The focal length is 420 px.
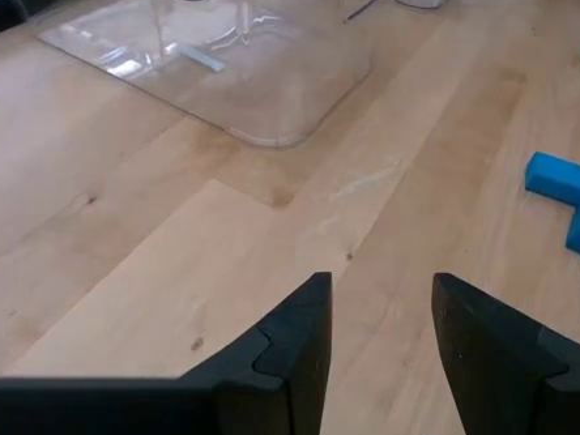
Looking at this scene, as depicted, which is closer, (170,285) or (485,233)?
(170,285)

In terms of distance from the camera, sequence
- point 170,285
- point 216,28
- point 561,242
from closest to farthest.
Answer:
point 170,285, point 561,242, point 216,28

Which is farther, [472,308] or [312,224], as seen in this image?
[312,224]

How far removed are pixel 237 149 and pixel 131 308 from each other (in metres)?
0.114

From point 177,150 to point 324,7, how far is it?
0.117 m

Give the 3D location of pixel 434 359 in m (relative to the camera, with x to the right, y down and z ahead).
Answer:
(0.065, 0.064, 0.184)

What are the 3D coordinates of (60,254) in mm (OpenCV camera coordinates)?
(-107, 17, 212)

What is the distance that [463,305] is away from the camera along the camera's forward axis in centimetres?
8.0

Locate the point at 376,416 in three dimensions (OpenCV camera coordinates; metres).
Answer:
(0.036, 0.081, 0.168)

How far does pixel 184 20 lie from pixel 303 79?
0.120m

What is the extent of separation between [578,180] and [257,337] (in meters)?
0.253

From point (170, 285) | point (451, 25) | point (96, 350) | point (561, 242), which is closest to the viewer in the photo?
point (96, 350)

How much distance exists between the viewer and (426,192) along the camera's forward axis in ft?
0.818

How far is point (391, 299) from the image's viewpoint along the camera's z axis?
0.203 m

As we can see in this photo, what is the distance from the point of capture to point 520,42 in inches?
14.95

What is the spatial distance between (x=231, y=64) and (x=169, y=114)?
0.070 m

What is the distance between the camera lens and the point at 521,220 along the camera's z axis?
9.40 inches

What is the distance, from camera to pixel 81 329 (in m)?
0.189

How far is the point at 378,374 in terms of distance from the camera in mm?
179

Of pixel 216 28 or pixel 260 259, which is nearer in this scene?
pixel 260 259

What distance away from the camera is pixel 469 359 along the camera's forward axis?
77mm

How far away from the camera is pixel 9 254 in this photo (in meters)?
0.211

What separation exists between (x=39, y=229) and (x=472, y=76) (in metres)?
0.319
